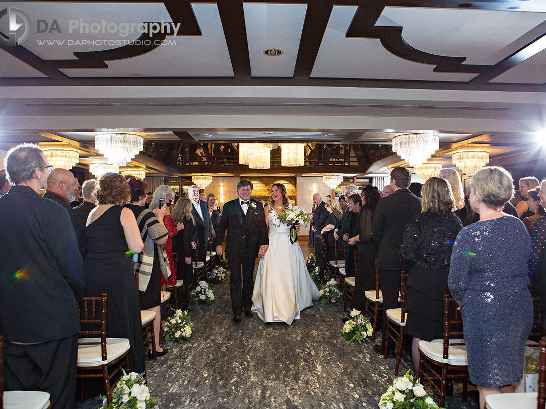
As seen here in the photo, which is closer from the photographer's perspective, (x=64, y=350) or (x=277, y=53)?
(x=64, y=350)

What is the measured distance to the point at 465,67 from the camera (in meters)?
4.11

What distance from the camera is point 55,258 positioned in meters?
2.02

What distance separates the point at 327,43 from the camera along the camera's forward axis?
3.63 m

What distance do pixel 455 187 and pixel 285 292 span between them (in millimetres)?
2550

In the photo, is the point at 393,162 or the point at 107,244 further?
the point at 393,162

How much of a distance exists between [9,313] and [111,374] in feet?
2.87

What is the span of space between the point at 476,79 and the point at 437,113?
106cm

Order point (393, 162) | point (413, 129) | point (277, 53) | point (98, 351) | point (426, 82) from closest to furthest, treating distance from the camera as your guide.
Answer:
1. point (98, 351)
2. point (277, 53)
3. point (426, 82)
4. point (413, 129)
5. point (393, 162)

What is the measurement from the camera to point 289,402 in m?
2.73

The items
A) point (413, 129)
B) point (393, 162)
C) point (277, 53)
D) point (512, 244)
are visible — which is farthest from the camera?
point (393, 162)

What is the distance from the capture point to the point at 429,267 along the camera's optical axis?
258 cm

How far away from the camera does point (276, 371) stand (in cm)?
324

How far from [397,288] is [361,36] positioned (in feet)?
8.73

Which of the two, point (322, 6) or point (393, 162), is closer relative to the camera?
point (322, 6)

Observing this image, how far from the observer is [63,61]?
4.10m

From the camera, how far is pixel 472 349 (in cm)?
193

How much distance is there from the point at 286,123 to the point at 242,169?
8414mm

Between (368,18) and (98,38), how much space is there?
284cm

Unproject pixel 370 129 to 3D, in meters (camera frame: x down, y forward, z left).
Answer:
(-1.29, 5.55, -1.66)

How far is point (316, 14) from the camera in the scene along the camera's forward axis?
2.99m

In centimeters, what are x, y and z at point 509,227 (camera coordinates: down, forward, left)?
(13, 184, -136)

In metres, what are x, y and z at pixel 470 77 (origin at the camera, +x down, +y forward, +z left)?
(-1.74, 4.42, -2.71)
